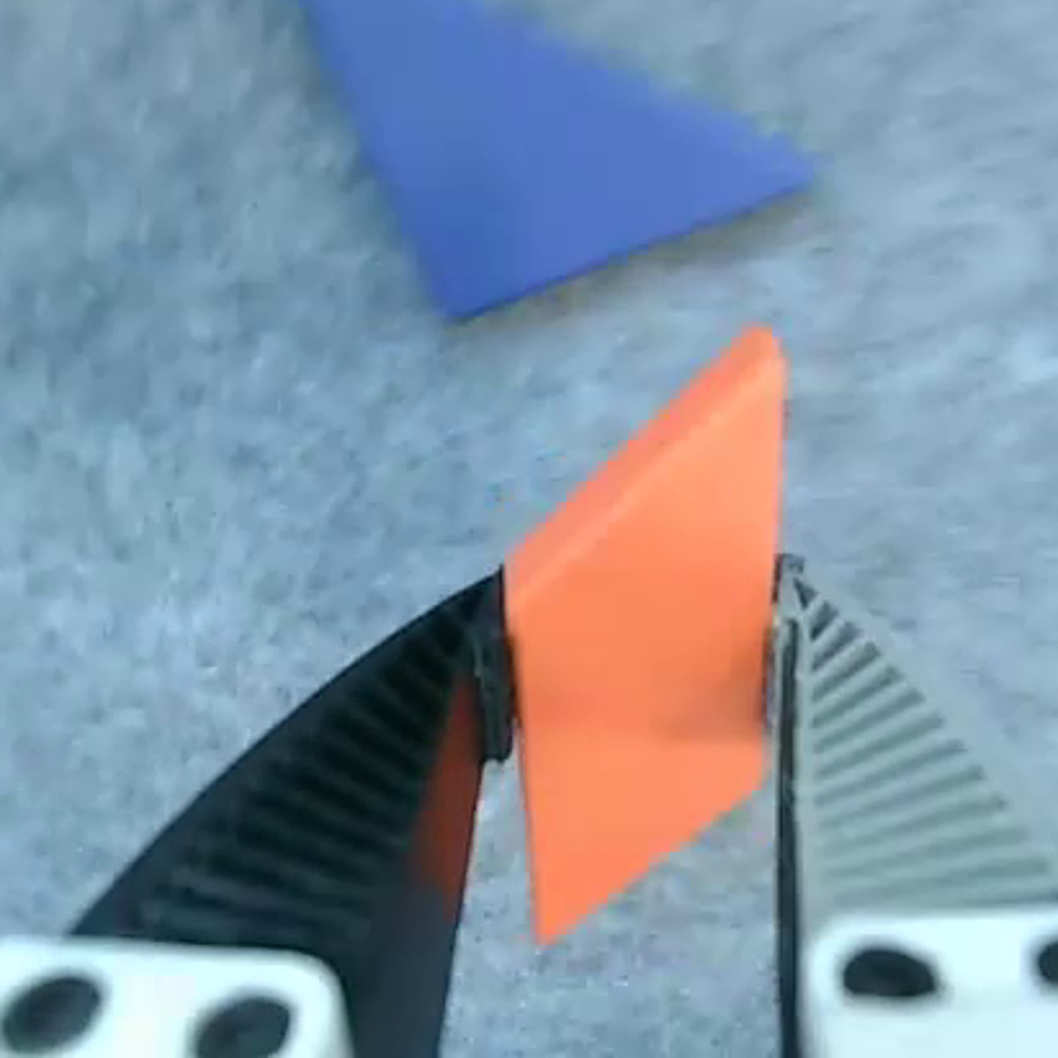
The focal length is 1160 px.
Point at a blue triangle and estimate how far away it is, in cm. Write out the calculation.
Pixel: (531, 163)
Opposite edges: (430, 289), (548, 43)
Apparent span = sqrt((548 - 430)**2 + (289 - 43)**2) = 273 px
True span ~ 3.1 cm
Depth = focal length * true span / apparent span = 1160 * 3.1 / 273 = 13.2 cm
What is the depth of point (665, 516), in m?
0.122
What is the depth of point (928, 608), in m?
0.163
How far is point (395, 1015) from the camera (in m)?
0.082
